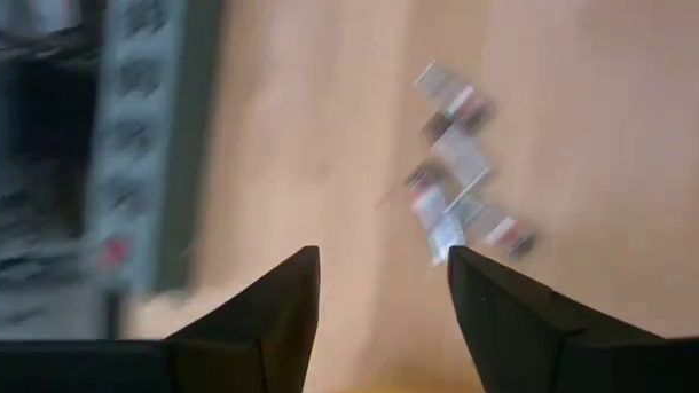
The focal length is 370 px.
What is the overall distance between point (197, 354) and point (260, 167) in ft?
0.823

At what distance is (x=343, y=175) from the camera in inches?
9.41

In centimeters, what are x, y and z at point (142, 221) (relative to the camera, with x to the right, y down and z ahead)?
(-16.6, 2.0, 29.9)

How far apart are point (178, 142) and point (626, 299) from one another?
0.996 feet

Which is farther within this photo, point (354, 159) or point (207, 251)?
point (207, 251)

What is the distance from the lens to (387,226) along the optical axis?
0.719 feet

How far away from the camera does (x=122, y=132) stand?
1.054ft

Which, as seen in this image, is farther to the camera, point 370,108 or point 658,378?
point 370,108

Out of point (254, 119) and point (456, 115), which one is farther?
point (254, 119)

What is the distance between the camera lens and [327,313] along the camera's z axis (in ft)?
0.791

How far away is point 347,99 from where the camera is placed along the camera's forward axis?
0.240 m

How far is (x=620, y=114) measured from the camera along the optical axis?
157mm

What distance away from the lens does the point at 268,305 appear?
2.75 inches

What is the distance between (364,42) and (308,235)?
13.0 cm

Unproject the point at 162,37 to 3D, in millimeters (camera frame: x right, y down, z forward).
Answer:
(-148, -126, 295)

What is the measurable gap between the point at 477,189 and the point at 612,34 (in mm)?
89

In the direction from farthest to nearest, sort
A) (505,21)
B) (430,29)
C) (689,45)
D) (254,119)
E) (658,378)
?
(254,119) → (430,29) → (505,21) → (689,45) → (658,378)

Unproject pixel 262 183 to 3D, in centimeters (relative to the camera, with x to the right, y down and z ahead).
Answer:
(-6.5, -0.9, 28.0)

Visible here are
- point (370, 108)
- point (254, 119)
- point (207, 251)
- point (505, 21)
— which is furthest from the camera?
point (207, 251)

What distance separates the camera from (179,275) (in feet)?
1.032

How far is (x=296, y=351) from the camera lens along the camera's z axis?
3.13 inches

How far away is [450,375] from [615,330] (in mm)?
153

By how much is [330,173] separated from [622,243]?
16.1 cm
